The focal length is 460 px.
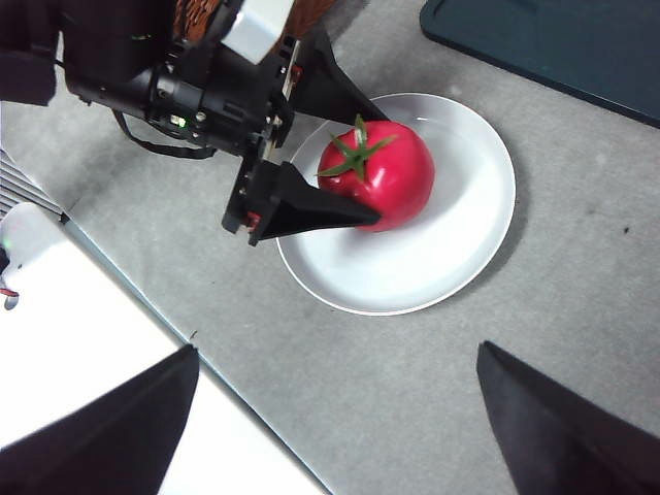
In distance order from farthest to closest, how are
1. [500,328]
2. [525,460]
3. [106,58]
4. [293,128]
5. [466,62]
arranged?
[293,128], [466,62], [500,328], [106,58], [525,460]

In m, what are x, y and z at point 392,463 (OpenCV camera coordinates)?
(0.035, 0.141, 0.302)

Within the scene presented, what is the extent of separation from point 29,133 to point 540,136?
0.568m

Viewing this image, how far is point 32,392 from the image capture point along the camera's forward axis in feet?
1.368

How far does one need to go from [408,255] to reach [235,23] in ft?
0.654

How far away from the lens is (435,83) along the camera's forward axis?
0.396m

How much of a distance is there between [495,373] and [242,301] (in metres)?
0.297

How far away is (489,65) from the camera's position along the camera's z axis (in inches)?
15.12

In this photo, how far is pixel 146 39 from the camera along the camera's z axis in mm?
234

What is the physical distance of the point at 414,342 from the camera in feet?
1.065

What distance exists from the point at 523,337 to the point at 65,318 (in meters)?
0.397

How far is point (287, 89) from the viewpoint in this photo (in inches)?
11.41

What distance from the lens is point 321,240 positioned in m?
0.373

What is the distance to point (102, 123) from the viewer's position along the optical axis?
1.716 feet

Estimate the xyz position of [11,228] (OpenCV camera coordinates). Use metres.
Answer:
(-0.354, -0.019, 0.506)

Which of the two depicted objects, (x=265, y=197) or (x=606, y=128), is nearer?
(x=265, y=197)

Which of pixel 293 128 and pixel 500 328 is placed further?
pixel 293 128

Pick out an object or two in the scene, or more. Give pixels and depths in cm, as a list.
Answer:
- white slab (94, 382): 39.9 cm
- plate (464, 222): 33.9 cm
